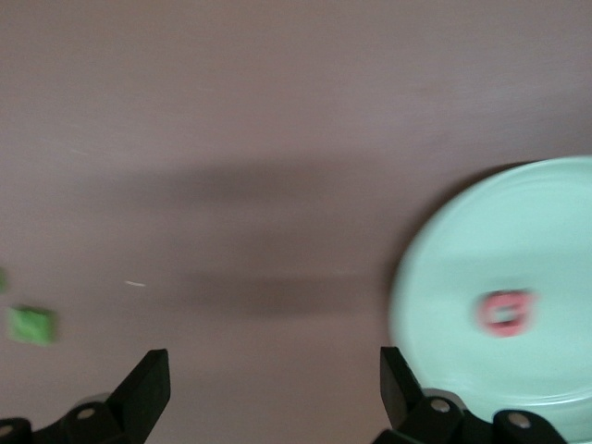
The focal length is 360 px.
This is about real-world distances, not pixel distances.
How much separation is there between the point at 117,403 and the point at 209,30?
22.9cm

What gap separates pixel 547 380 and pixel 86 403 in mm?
287

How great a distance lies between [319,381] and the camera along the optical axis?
28.6 centimetres

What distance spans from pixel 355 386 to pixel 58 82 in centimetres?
32.4

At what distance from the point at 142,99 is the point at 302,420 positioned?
282 mm

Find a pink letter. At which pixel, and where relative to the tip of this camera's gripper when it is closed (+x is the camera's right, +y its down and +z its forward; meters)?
(504,312), offset (0.154, 0.002, 0.082)

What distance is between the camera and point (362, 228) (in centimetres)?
25.5

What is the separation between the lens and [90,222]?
0.284 meters

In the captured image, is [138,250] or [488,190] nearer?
[488,190]

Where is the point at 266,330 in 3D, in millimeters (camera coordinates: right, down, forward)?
(-25, 85, 283)

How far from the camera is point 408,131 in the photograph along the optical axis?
0.238 metres

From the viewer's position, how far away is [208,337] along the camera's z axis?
0.291 metres

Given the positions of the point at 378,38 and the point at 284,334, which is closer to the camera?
the point at 378,38

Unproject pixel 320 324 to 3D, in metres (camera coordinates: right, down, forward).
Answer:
(0.017, 0.078, 0.275)

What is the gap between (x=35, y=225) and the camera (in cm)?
29.1

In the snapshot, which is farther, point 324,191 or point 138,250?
point 138,250

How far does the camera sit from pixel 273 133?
0.250 meters

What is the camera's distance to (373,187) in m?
0.248
